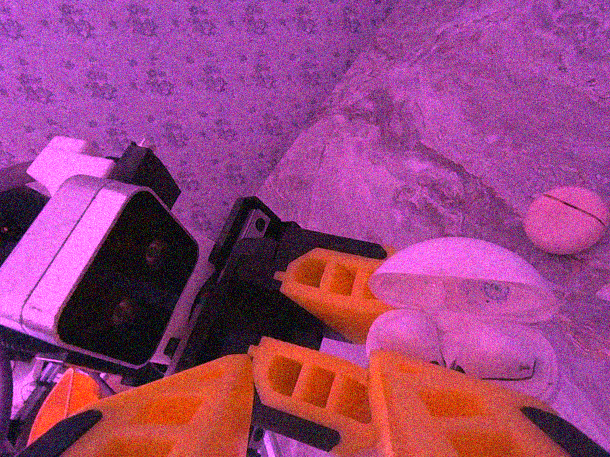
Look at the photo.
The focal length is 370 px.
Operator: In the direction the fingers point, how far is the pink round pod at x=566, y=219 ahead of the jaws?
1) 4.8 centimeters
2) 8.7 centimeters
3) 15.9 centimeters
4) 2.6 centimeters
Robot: 3
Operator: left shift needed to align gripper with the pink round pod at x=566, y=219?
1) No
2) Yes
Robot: 1
